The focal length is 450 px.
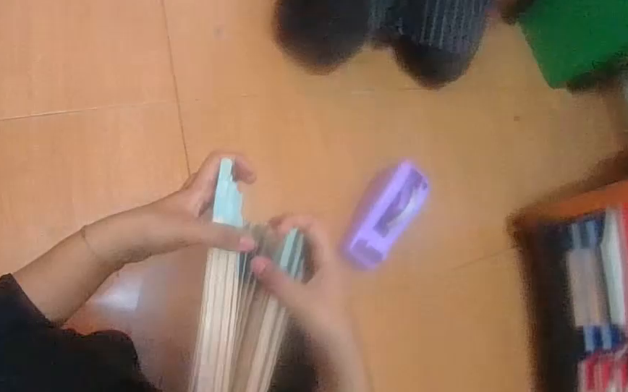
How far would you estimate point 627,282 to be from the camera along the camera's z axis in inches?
28.73

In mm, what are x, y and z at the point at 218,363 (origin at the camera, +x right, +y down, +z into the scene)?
(-75, 142, 350)

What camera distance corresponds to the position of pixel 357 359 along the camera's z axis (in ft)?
1.247

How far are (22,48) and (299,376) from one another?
2.349 feet

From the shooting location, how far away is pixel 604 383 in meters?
0.760

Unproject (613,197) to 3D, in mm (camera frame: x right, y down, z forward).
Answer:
(639, 16, 783)

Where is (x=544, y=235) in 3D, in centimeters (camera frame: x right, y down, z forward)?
(50.6, 9.1, 87.1)

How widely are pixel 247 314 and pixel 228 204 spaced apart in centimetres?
9.7

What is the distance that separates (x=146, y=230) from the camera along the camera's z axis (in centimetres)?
36.1

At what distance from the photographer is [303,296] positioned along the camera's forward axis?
0.375m

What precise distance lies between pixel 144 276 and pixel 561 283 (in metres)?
0.819

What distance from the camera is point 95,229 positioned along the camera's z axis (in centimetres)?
35.2

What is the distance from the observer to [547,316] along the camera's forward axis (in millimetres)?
873

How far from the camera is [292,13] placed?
76.4cm

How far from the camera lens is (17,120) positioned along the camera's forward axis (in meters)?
0.613
